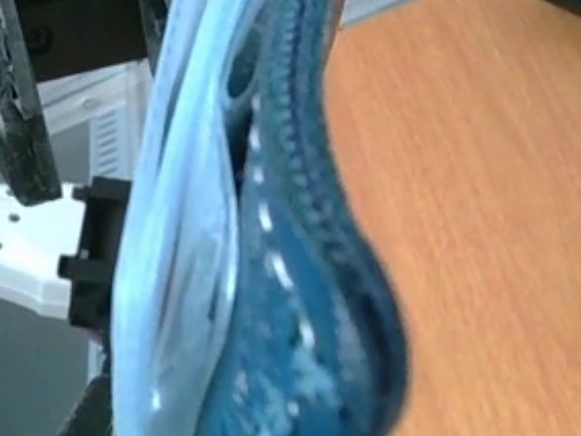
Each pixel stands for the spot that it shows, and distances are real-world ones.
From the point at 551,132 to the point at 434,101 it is 85mm.
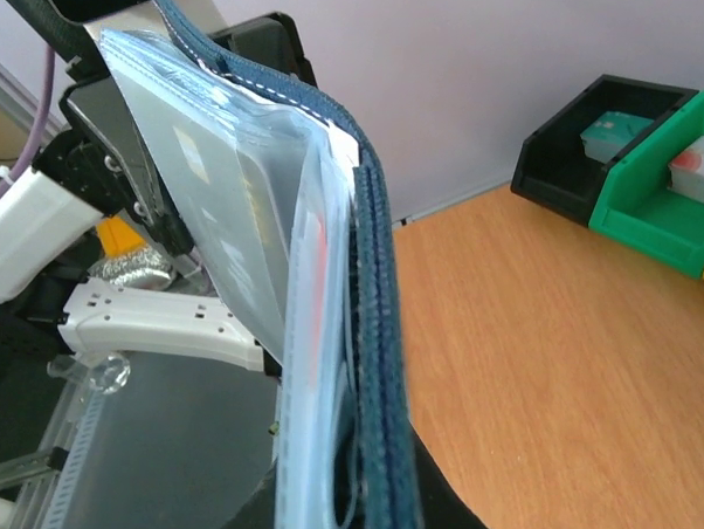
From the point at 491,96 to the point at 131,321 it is 532mm.
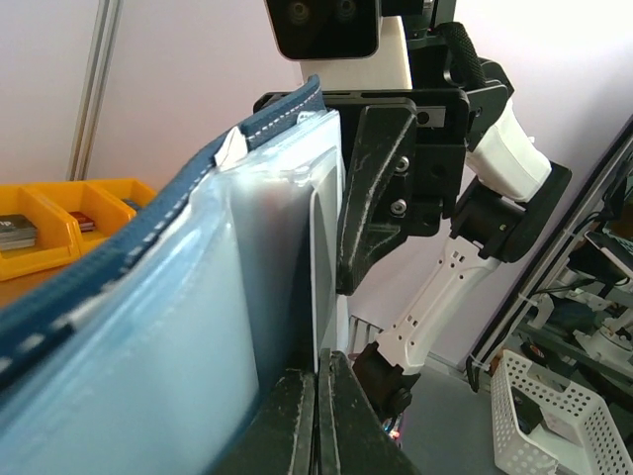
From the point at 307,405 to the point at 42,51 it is 869mm.
